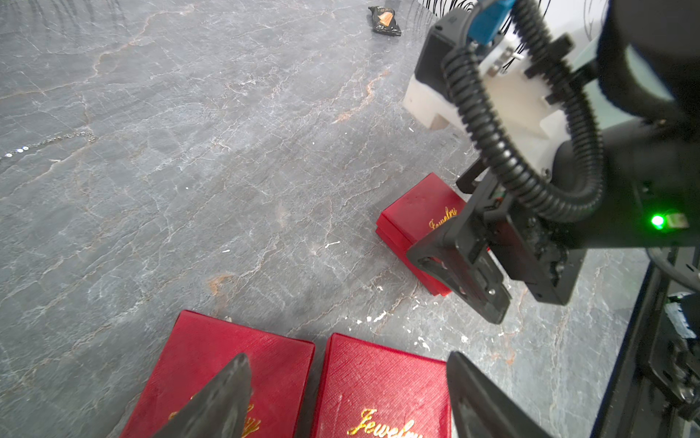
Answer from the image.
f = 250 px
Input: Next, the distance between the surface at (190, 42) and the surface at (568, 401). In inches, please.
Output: Around 21.9 in.
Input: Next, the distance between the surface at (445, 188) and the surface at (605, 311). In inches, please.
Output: Around 8.7 in.
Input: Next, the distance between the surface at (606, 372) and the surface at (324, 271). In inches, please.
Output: Around 11.1 in.
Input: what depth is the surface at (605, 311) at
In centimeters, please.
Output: Its depth is about 27.0 cm.
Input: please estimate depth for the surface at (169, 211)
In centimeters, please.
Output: Maybe 21.2 cm.
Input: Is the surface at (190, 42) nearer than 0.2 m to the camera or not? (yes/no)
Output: no
